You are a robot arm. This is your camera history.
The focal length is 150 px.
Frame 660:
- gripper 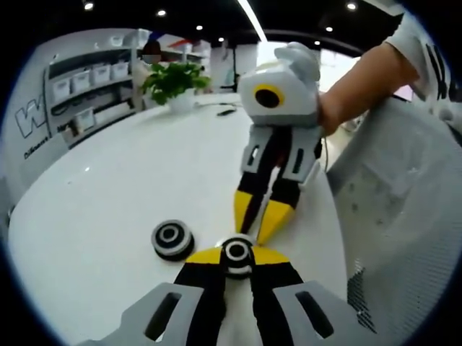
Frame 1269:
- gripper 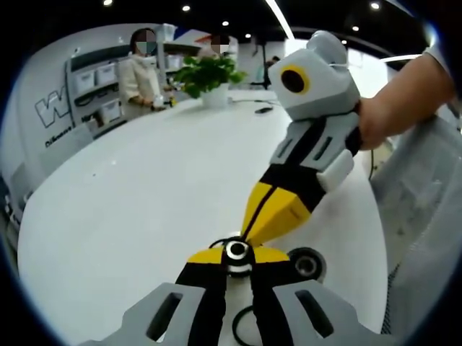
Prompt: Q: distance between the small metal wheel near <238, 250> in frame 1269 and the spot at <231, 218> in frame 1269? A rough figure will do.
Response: 5cm.

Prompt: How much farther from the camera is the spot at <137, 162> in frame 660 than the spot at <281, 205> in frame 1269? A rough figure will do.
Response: 20cm.

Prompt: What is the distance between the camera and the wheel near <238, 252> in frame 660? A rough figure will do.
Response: 12cm.

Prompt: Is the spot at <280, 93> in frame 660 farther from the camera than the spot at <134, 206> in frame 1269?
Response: No.

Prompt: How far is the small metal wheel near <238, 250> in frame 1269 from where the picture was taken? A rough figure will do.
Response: 12cm.

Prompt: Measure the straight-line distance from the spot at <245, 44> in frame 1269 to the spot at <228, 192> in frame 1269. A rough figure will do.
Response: 548cm.

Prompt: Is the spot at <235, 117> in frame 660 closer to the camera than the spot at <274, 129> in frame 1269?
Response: No.

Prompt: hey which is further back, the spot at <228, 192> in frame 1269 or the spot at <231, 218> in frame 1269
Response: The spot at <228, 192> in frame 1269.

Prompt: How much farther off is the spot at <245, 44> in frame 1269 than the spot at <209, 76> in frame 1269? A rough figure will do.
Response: 300cm.

